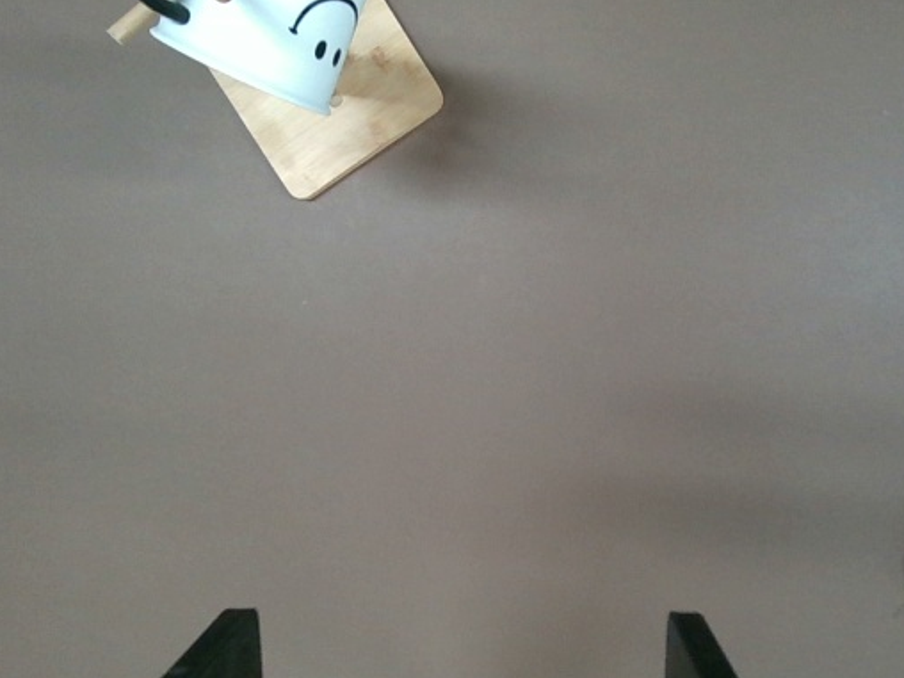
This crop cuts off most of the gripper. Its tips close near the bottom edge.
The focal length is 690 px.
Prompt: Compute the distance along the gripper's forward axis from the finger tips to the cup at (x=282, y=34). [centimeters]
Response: 16.5 cm in the pointing direction.

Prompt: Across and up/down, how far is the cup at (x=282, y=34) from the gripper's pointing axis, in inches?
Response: It's 3.6 in left and 8.2 in up in the gripper's frame.

